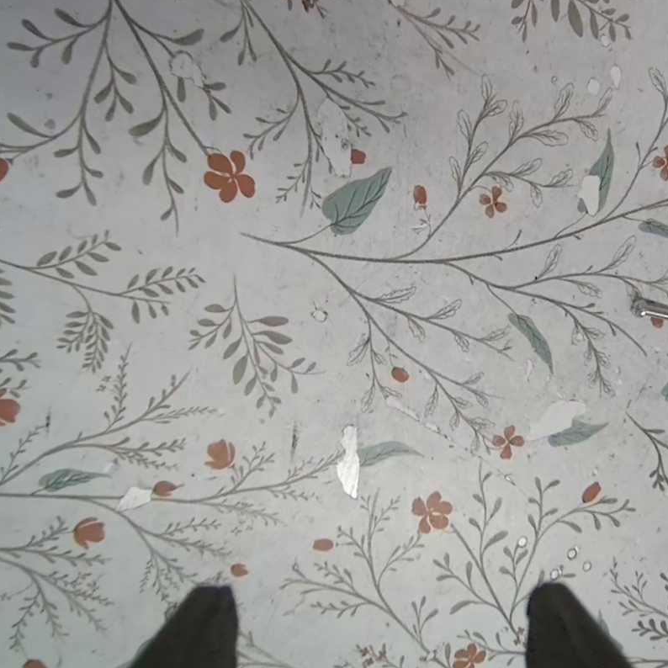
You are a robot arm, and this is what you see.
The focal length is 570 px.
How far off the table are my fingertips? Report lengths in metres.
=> The drop is 0.142m.
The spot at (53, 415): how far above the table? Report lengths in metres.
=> Its height is 0.000m.
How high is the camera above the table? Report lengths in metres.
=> It's 0.225m up.
